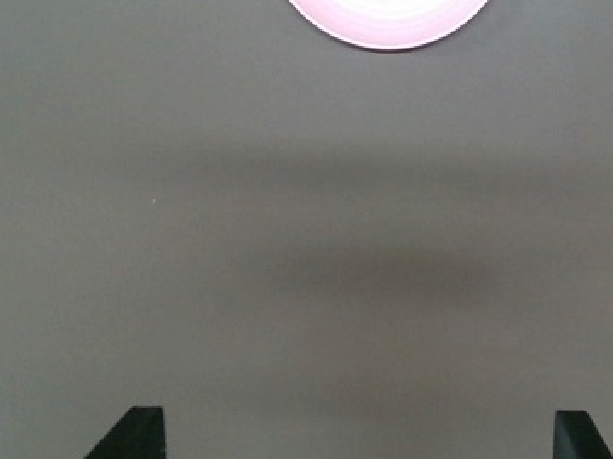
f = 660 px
<question>If I drew a straight line from point [322, 294] to point [578, 31], how long would it be?
A) 21.5 cm B) 31.6 cm</question>
<answer>B</answer>
<question>Please tell me the depth of point [26, 291] as seen from the camera.
A) 122.1 cm B) 64.5 cm</question>
<answer>B</answer>
<question>is point [578, 31] nearer to camera compared to point [322, 294]
A) Yes B) No</question>
<answer>A</answer>
